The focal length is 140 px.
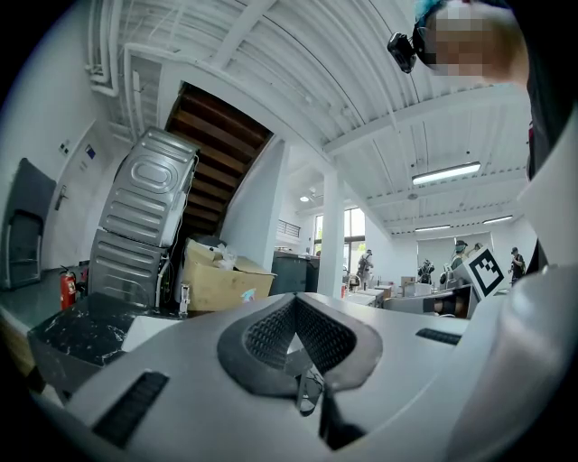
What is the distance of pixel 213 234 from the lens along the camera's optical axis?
2.498 m

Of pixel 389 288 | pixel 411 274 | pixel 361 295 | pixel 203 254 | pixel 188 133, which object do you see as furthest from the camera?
pixel 411 274

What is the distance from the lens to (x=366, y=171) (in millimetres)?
2304

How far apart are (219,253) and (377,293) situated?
2.925 meters

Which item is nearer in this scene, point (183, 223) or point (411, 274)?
point (183, 223)

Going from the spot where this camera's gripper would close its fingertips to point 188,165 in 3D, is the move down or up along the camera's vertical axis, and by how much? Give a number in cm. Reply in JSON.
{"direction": "up", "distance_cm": 54.7}

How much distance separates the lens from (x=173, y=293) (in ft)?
3.762

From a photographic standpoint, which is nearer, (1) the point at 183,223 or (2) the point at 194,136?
(2) the point at 194,136

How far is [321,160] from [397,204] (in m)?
2.865

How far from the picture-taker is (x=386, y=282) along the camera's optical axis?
5.159 m

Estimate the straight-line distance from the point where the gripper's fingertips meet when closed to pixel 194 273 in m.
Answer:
0.787

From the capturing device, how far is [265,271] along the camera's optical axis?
100.1 centimetres

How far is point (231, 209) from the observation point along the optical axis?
96.09 inches

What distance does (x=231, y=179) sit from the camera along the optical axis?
1967 millimetres

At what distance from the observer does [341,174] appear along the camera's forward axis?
209.3cm

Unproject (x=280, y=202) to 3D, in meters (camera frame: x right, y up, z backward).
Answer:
(-0.108, 0.282, -1.428)

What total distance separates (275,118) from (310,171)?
173.4 cm

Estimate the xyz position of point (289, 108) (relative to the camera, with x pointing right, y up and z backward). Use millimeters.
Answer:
(-14, 1450, -1326)

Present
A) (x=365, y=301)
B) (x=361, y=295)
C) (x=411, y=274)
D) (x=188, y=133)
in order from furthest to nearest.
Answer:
1. (x=411, y=274)
2. (x=361, y=295)
3. (x=365, y=301)
4. (x=188, y=133)

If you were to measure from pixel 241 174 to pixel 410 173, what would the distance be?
9.144 ft

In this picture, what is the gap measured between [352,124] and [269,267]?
2034 mm

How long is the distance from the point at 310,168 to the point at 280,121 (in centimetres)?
157.5

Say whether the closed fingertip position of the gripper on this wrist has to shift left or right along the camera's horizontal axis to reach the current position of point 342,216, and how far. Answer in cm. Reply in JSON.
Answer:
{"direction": "right", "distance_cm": 74.2}

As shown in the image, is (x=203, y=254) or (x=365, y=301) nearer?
(x=203, y=254)

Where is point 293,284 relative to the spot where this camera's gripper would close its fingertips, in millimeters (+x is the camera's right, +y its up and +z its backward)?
(33, -623, -1472)

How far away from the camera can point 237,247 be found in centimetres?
172.7

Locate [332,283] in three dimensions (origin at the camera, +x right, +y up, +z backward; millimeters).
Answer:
(519, -676, -1572)
